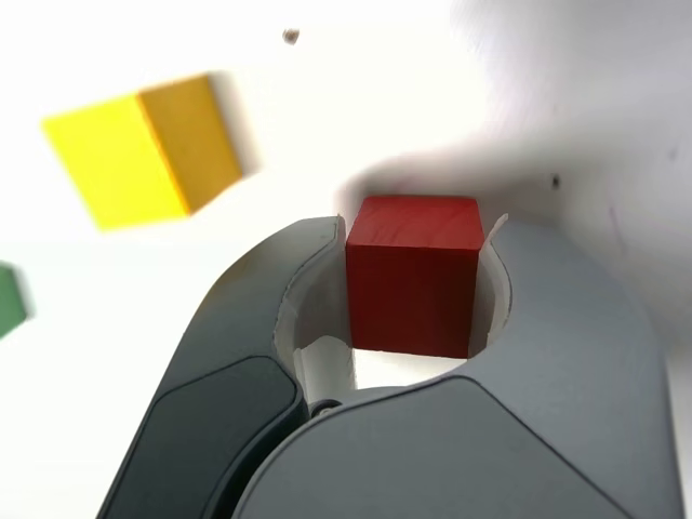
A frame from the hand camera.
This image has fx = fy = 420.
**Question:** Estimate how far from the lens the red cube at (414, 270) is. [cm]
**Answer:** The red cube at (414, 270) sits about 12 centimetres away.

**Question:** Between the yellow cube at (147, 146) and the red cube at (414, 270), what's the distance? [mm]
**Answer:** 87 millimetres

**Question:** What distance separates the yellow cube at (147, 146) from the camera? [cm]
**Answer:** Close to 13 centimetres.

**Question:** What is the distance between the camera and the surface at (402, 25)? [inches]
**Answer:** The camera is 5 inches from the surface at (402, 25).

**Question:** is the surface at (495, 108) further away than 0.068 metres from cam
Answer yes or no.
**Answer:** Yes.

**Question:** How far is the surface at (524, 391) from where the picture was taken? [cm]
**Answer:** 6 centimetres.

